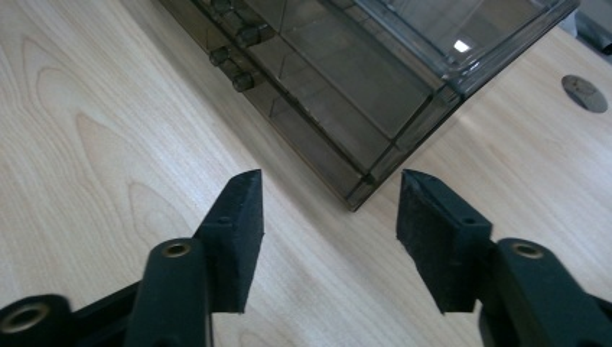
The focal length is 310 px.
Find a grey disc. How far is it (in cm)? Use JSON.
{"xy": [585, 91], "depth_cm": 31.0}
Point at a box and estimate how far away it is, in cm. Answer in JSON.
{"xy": [361, 65], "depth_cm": 12.8}
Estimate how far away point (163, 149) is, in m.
0.184
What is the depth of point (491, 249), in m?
0.071
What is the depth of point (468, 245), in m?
0.072
